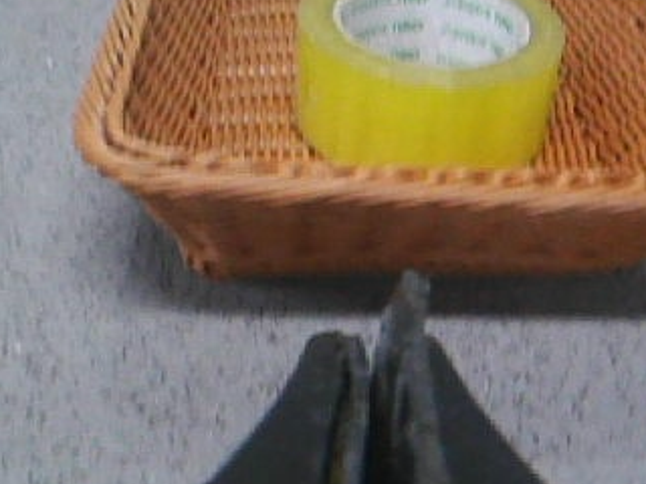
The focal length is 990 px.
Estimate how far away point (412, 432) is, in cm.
9.3
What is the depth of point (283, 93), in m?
0.45
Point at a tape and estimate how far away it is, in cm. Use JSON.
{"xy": [396, 29], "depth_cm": 44.7}
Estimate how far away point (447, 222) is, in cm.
32.1
